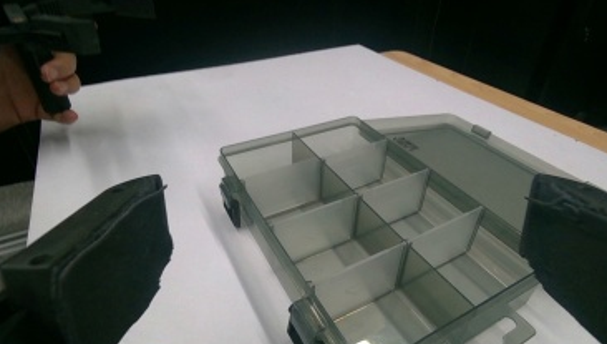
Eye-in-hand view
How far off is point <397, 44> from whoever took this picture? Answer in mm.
about 1224 mm
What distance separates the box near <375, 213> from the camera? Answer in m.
about 0.222 m
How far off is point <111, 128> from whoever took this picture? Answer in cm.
about 39.4 cm
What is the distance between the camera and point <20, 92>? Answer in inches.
about 13.4 in
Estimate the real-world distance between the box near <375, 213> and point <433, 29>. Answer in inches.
about 52.0 in
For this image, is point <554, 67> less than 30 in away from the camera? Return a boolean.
false
